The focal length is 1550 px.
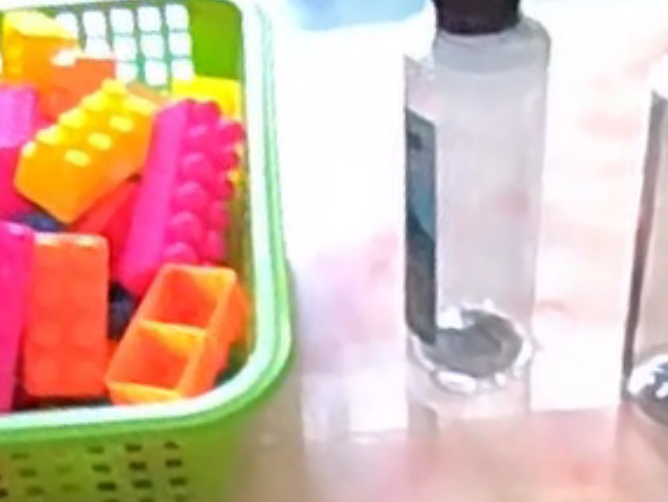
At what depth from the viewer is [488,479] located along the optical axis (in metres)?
0.587

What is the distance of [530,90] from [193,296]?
14.7cm

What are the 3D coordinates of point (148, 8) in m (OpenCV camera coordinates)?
(-0.089, -0.116, 0.742)

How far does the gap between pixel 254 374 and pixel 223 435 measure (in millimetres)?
39

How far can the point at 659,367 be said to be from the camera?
627mm

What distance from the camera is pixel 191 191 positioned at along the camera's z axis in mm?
610

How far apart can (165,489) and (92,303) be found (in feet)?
0.244

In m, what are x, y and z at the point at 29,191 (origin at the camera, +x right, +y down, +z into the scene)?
(-0.122, -0.024, 0.614)

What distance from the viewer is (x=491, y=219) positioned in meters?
0.590

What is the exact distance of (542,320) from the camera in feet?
2.222

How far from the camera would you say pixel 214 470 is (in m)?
0.563

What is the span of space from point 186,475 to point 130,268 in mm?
87

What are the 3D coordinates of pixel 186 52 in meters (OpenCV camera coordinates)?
(-0.072, -0.096, 0.748)

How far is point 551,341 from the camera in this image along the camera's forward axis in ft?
2.208

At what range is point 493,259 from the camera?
602 millimetres

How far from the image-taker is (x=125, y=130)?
62.7 cm
